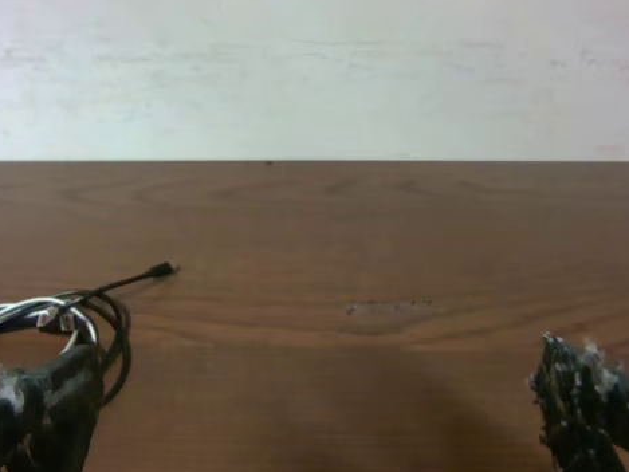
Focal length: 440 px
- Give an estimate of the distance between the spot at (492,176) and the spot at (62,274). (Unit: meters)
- ~0.498 m
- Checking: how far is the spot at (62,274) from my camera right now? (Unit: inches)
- Maybe 15.7 in.
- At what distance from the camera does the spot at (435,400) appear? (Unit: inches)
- Its depth is about 11.0 in.
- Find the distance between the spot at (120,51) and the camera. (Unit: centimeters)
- It's roughly 53.9 cm from the lens.
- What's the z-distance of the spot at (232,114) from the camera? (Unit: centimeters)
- Estimated at 57.3 cm.
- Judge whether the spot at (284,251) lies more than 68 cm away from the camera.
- no
